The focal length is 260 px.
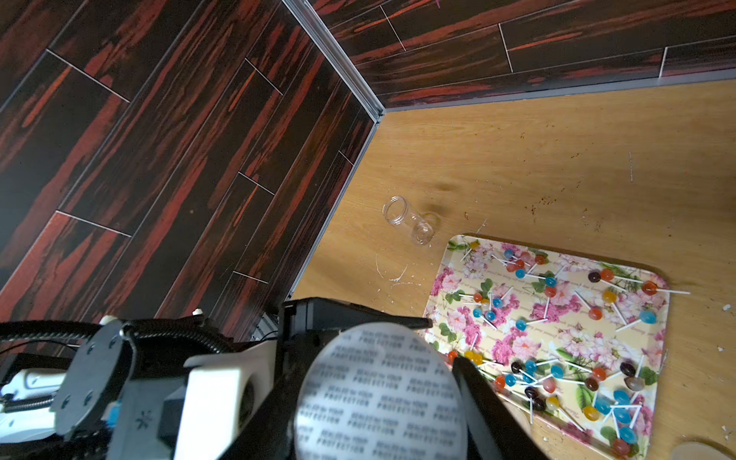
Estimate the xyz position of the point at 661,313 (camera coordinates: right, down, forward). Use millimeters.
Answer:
(348, 97, 310)

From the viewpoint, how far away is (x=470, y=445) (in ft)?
0.232

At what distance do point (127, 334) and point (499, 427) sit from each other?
0.629 feet

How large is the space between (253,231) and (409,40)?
607 millimetres

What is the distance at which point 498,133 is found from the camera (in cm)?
56.1

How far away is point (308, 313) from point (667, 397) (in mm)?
408

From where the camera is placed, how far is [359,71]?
78.9 centimetres

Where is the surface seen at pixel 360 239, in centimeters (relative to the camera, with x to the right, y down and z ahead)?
(-3.2, 2.7, 68.2)

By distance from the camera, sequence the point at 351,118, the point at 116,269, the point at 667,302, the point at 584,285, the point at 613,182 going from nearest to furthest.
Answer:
the point at 667,302
the point at 584,285
the point at 613,182
the point at 116,269
the point at 351,118

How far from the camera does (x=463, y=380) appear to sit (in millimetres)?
81

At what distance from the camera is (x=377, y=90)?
2.728ft

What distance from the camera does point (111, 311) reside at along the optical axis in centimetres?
55.1

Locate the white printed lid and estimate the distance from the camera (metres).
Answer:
[382,393], 0.073 metres

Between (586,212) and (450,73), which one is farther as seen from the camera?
(450,73)

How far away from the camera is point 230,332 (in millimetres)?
740

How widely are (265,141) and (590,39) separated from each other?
0.706 m

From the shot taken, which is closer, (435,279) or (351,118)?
(435,279)

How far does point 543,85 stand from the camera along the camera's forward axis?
21.26 inches

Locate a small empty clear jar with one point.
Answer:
[411, 223]
